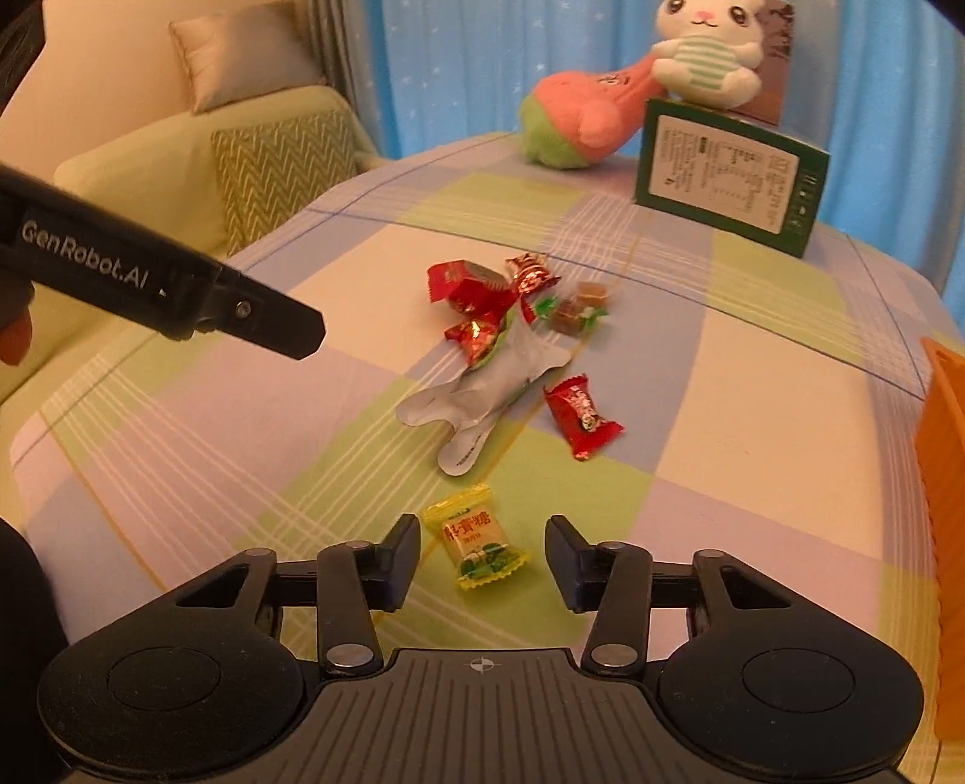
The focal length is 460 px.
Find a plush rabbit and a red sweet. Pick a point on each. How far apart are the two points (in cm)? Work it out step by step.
Plush rabbit: pixel (711, 61), depth ~ 31.3 cm
Red sweet: pixel (571, 404), depth ~ 21.7 cm
Gap in the image plane ~ 41.3 cm
Depth gap = 31.3 - 21.7 = 9.6 cm
Straight-line distance = sqrt(gap in the image plane**2 + depth gap**2) = sqrt(41.3**2 + 9.6**2) = 42.4 cm
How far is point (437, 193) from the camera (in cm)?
46.0
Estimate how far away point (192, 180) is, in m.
0.899
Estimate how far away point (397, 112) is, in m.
1.157
